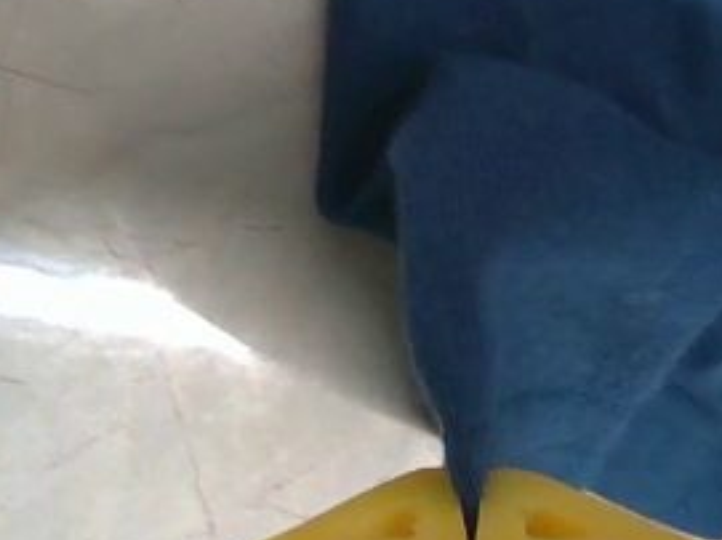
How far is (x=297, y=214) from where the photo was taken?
128mm

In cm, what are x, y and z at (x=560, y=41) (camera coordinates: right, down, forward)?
(2.8, -3.2, 14.1)

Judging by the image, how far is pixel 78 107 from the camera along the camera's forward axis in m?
0.108

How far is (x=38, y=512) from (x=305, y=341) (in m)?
0.036

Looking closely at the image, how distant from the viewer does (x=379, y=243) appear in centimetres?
13.8

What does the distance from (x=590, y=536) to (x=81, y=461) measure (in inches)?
2.76

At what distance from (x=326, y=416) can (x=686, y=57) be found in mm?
77

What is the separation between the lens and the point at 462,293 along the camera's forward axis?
0.129 m

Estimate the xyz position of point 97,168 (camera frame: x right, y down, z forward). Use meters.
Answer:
(-0.027, -0.011, 0.112)

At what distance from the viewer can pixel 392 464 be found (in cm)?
15.8

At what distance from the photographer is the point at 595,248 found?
140mm

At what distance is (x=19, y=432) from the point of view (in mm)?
123

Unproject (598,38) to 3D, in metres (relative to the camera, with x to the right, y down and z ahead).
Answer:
(0.034, -0.033, 0.145)

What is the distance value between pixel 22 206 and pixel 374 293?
49 mm

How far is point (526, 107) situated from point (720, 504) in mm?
113

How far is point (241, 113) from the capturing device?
11.7 centimetres

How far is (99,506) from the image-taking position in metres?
0.133
